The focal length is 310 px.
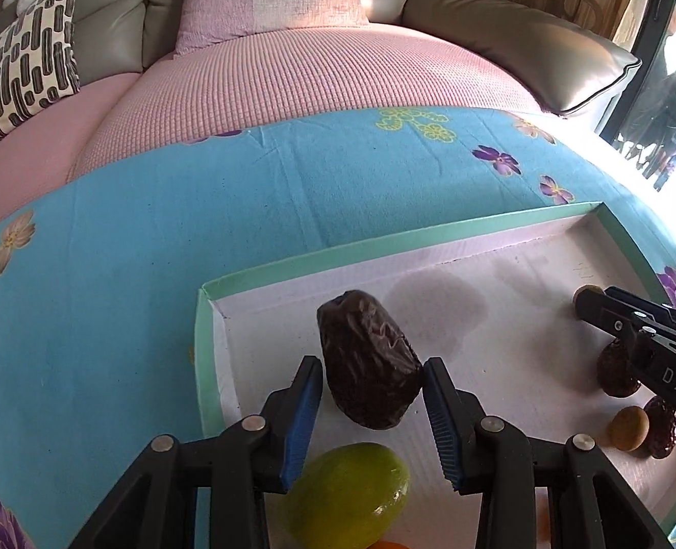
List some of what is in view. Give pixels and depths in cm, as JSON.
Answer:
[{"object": "white tray", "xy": [517, 331], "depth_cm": 15.1}, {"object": "dark wrinkled date", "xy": [367, 362], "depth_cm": 10.1}, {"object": "green fruit", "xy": [346, 499], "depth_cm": 8.0}]

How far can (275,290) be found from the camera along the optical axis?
14.6cm

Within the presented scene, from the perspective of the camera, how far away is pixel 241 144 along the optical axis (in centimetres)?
24.2

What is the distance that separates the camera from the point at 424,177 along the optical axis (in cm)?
22.2

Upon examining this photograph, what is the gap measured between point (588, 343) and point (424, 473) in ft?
0.429

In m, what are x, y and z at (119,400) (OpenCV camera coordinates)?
(-0.118, 0.064, 0.126)

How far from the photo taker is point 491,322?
154mm

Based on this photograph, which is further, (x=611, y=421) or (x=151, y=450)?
(x=611, y=421)

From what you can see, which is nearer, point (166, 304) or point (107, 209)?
point (166, 304)

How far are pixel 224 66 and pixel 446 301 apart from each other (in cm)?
43.4

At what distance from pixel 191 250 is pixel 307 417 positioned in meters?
0.136

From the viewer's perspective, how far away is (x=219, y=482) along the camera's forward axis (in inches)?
2.11

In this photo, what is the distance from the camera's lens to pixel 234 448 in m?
0.065

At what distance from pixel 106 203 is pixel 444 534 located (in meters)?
0.312

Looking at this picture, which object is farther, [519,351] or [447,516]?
[519,351]

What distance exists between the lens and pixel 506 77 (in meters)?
0.406

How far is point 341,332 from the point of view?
10.5cm

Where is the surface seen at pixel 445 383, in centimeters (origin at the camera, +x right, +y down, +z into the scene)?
(3.3, 3.4, 8.8)
